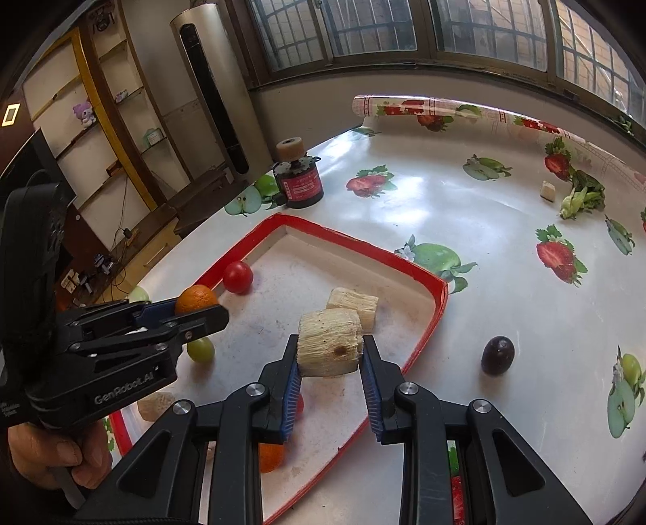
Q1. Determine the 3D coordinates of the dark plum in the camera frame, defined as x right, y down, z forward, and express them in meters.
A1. 0.116, 0.051, 0.136

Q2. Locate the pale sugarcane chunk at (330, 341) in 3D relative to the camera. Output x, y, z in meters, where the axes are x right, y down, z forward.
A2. 0.001, 0.028, 0.108

